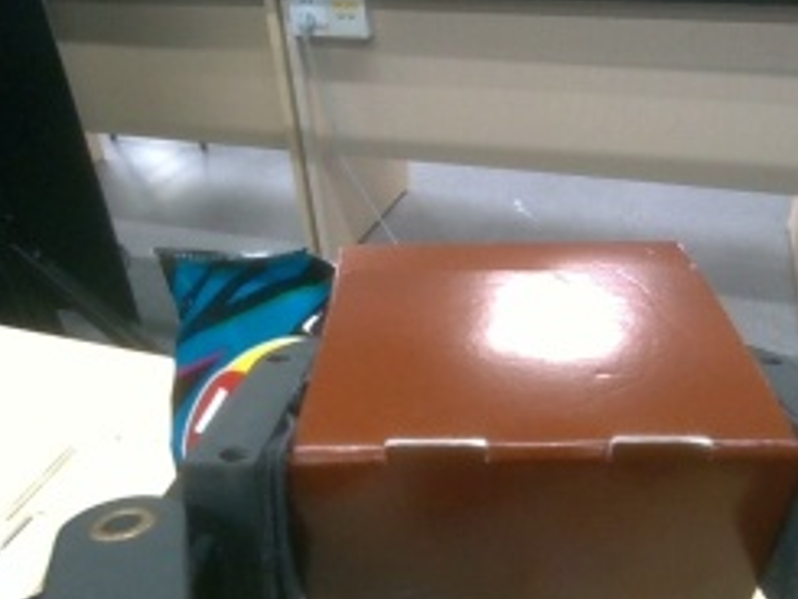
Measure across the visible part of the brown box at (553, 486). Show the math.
Real size ≈ 5.4 cm
Edge pixels: (291, 486), (796, 486)
Apparent size = 796 - 291 = 505 px
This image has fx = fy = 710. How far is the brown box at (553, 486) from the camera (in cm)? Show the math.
Distance from the camera = focal length × real size / apparent size = 710 × 5.4 / 505 = 7.6 cm
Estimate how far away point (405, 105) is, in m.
1.52
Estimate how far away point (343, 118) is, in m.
1.57
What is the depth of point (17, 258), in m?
1.35
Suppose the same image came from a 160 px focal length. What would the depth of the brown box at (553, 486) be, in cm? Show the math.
Distance from the camera = focal length × real size / apparent size = 160 × 5.4 / 505 = 1.7 cm
